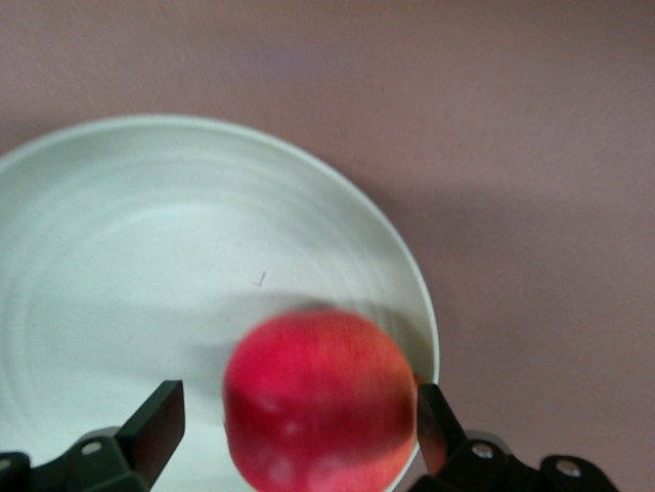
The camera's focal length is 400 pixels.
| farther of the plate at pixel (154, 256) and the red apple at pixel (319, 400) | plate |
| distance between the plate at pixel (154, 256) and the red apple at pixel (319, 400) (cm) | 10.0 |
| the spot at (302, 231) depth from viewpoint (cm) | 18.0 |
| 3D distance between the spot at (302, 231) and the spot at (91, 340) (cm) | 11.2 |
| estimated depth of the spot at (91, 340) (cm) | 18.4 |
| nearer item, the spot at (310, 371) vs the spot at (369, 313) | spot at (310, 371) |
| the spot at (267, 75) z-depth (cm) | 17.0 |
| dist the spot at (580, 251) to the spot at (470, 171) (cm) | 7.5 |
